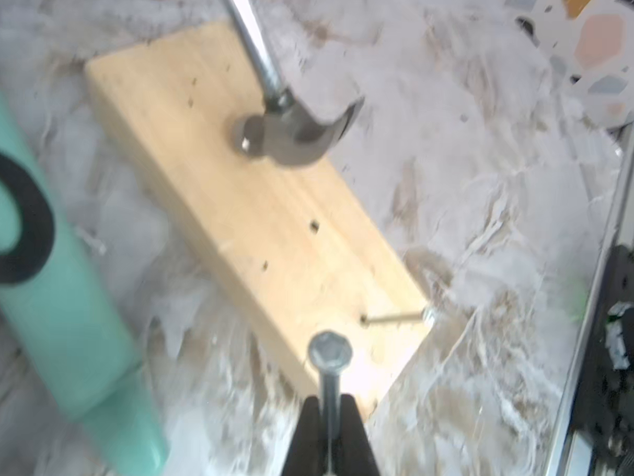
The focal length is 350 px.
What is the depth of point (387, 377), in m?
0.175
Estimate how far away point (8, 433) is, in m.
0.139
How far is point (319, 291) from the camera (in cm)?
17.3
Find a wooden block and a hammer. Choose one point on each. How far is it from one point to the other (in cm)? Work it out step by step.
Wooden block: pixel (284, 235), depth ~ 17.3 cm
Hammer: pixel (284, 134), depth ~ 14.7 cm
Gap across the image ~ 4.1 cm
Depth gap = 17.3 - 14.7 = 2.6 cm
Total distance = sqrt(gap across the image**2 + depth gap**2) = sqrt(4.1**2 + 2.6**2) = 4.9 cm
